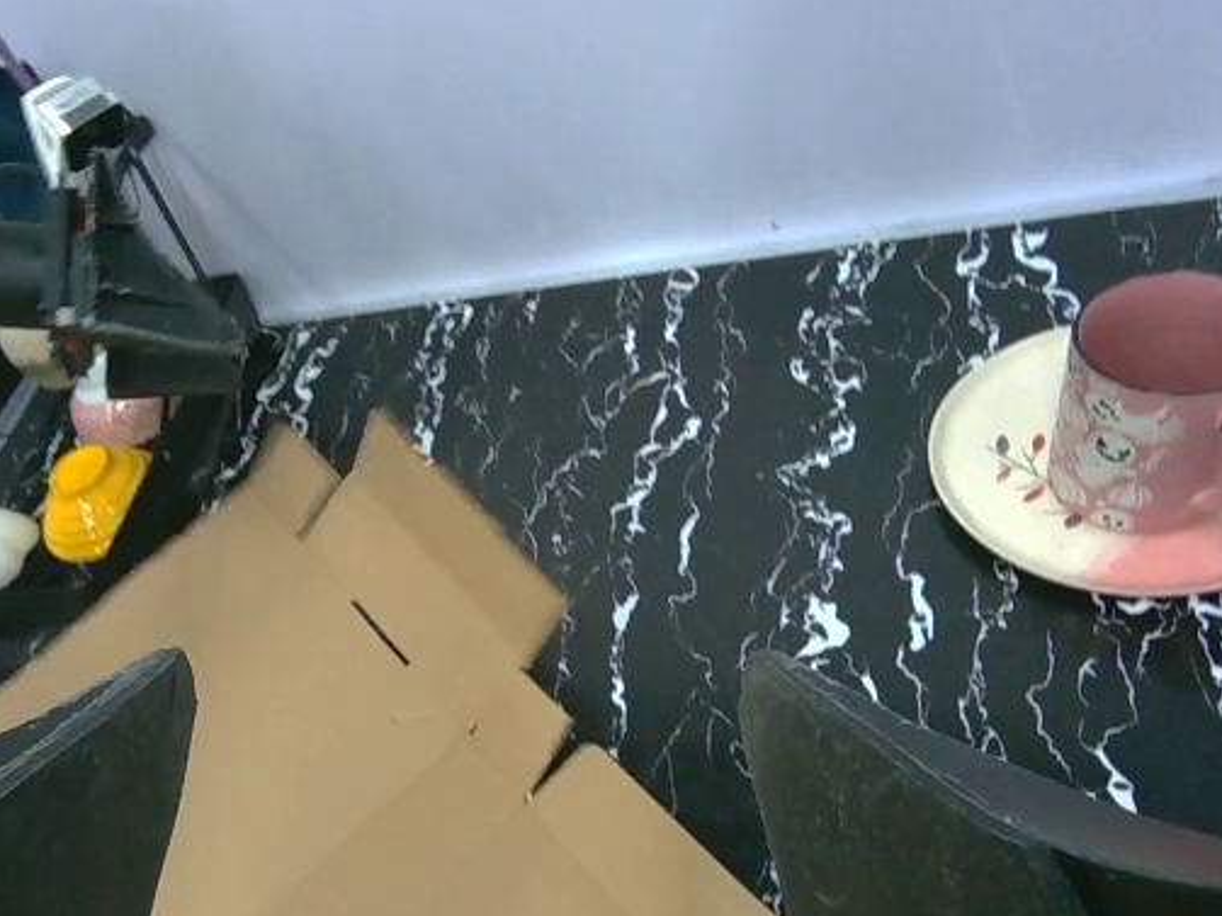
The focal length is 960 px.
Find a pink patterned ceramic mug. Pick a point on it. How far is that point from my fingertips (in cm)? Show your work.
Where the fingertips would meet: at (462, 669), depth ≈ 14.9 cm
Pink patterned ceramic mug: at (1147, 436), depth ≈ 46.2 cm
Forward = object depth - fingertip depth = 46.2 - 14.9 = 31.3 cm
Right of the fingertips ≈ 33.3 cm
Down from the fingertips ≈ -7.3 cm
Distance = sqrt(forward^2 + right^2 + down^2) = sqrt(31.3^2 + 33.3^2 + (-7.3)^2) = 46.3 cm
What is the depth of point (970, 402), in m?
0.614
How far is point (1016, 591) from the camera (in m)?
0.541
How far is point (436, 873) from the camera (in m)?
0.560
